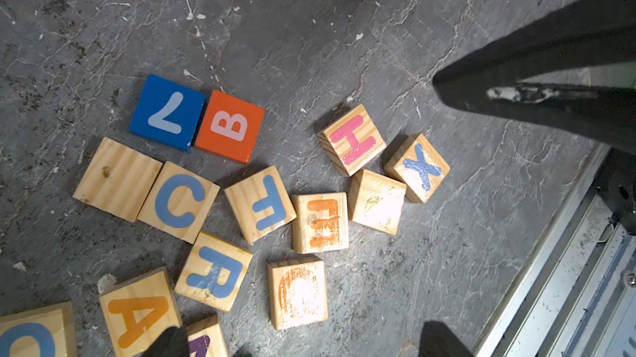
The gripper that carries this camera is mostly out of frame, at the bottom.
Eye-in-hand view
Q: Tell the distance of the fingers tips to the wooden block at (139, 308). (Unit: cm)
A: Roughly 10.9 cm.
